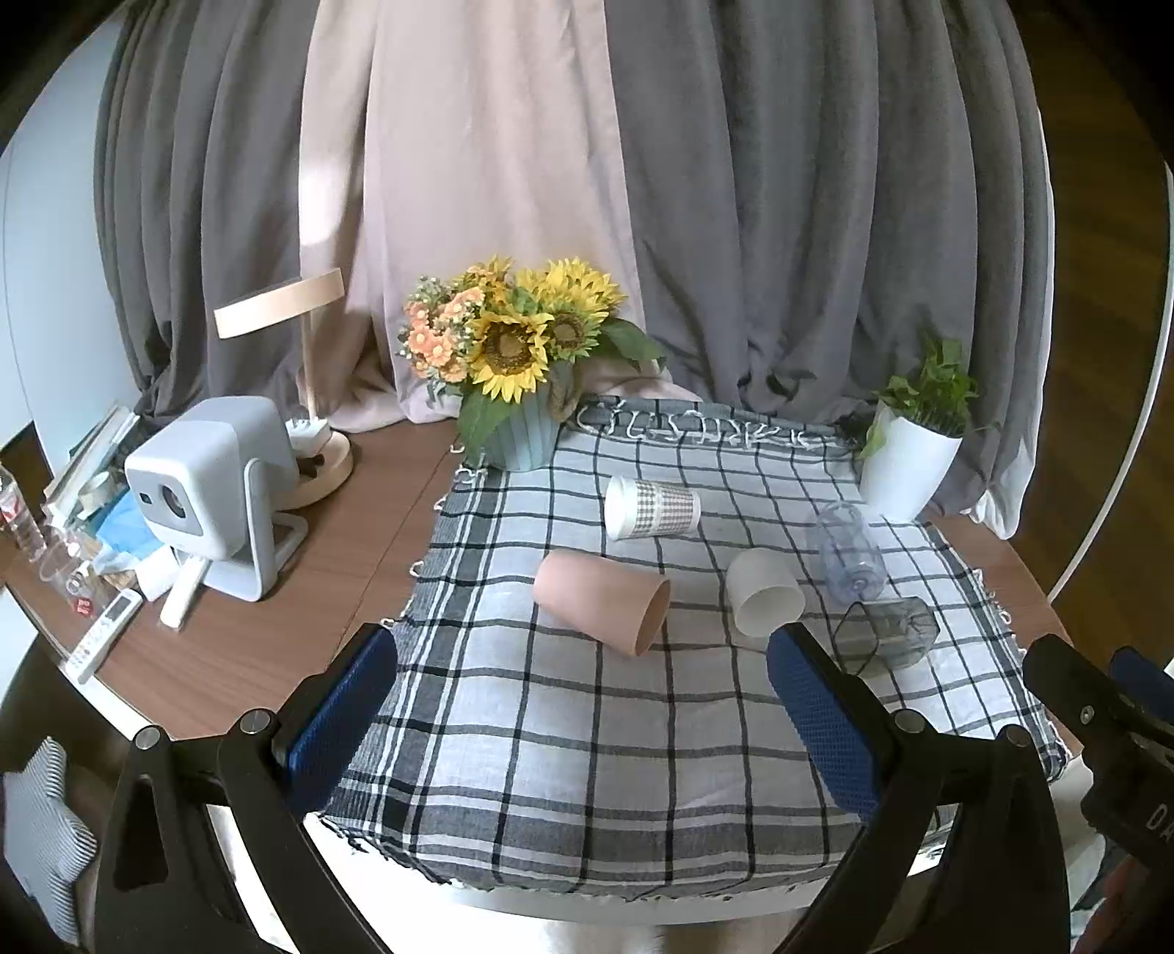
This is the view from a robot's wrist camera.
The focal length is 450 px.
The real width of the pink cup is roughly 7 cm.
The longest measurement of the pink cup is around 12 cm.
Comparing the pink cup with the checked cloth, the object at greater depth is the pink cup.
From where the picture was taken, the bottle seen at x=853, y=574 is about 39 cm away.
